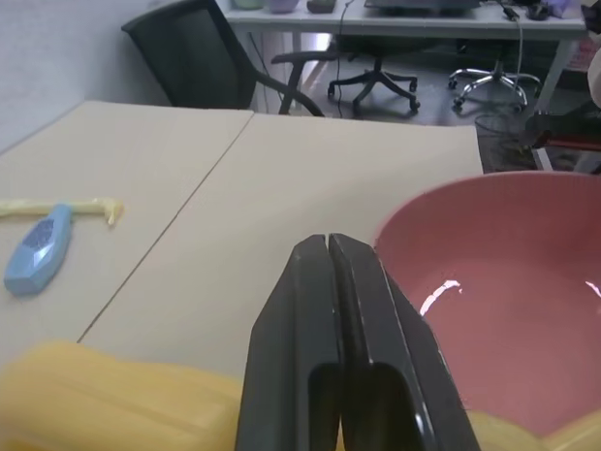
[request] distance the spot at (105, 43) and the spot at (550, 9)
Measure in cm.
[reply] 118.2
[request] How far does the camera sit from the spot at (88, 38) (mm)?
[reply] 773
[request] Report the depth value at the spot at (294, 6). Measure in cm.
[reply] 119.8
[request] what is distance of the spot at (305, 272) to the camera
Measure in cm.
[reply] 7.3
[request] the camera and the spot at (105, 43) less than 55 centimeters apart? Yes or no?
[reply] No
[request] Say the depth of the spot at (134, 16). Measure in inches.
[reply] 33.8
